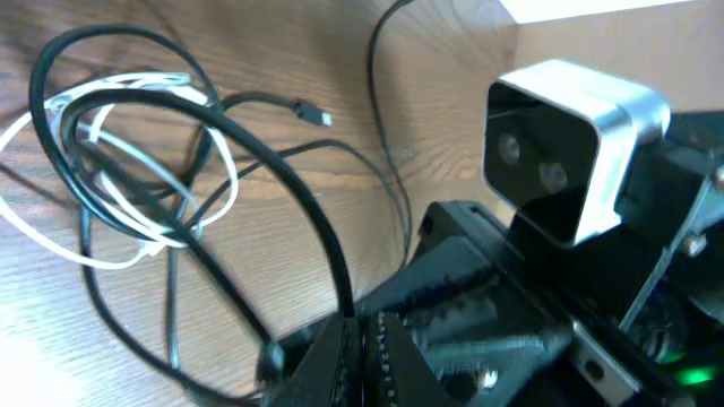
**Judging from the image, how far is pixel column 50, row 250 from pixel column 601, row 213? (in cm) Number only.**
26

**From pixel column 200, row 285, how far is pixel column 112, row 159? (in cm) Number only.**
11

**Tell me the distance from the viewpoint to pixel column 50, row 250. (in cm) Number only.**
20

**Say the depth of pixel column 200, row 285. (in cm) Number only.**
28

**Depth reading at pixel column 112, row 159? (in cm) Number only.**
22

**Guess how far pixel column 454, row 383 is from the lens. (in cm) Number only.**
11

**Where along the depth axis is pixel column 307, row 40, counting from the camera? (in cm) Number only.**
33

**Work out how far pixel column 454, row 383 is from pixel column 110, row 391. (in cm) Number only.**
24

